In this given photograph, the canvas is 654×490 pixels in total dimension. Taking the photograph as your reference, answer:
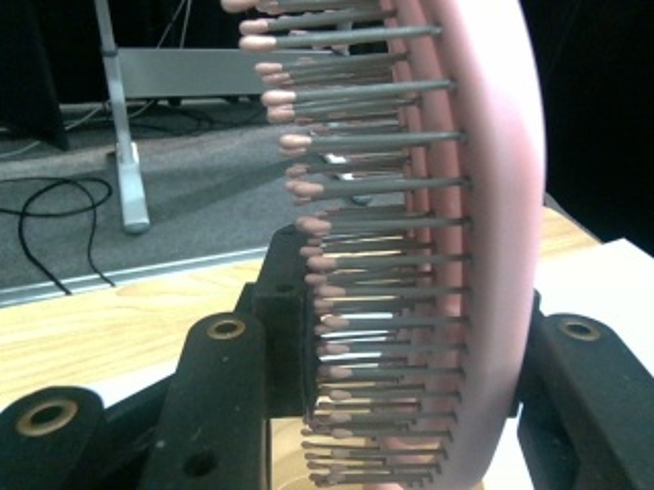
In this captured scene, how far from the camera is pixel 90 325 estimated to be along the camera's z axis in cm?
31.5

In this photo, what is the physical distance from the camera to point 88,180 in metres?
1.464

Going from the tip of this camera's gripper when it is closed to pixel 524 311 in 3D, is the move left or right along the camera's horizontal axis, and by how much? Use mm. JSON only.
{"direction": "right", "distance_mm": 18}

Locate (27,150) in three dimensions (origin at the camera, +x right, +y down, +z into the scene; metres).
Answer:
(-1.037, -0.330, 1.548)

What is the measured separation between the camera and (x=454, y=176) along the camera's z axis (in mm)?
62

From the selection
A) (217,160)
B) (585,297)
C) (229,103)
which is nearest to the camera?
(585,297)

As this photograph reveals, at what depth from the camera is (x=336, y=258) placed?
0.077 metres

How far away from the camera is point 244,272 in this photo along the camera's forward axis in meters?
0.373

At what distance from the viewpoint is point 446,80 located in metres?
0.059

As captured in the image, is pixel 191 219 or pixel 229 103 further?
pixel 229 103

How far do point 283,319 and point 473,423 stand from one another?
0.038m

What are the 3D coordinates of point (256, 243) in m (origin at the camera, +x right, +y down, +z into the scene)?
(-0.212, -0.003, 1.350)

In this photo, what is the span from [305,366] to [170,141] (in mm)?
1792

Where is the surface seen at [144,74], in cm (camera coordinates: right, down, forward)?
(-57.3, -53.6, 139.8)

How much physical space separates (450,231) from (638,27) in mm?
1250

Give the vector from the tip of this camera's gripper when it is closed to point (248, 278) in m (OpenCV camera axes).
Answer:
(-0.076, 0.020, 0.253)

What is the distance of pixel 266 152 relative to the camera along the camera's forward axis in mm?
1764

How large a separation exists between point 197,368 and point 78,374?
0.269m

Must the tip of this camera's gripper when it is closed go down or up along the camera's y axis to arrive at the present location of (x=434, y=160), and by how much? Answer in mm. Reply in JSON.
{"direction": "up", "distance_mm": 20}

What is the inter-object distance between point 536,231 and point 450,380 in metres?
0.029

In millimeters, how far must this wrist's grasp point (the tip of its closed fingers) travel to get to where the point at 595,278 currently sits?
371

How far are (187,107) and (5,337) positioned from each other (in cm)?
183.9

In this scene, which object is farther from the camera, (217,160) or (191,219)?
(217,160)

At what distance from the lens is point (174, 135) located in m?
1.759

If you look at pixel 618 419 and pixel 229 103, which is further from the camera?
pixel 229 103

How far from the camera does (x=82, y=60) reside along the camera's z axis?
1.647m

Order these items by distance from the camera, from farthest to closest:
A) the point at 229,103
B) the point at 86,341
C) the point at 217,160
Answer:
1. the point at 229,103
2. the point at 217,160
3. the point at 86,341
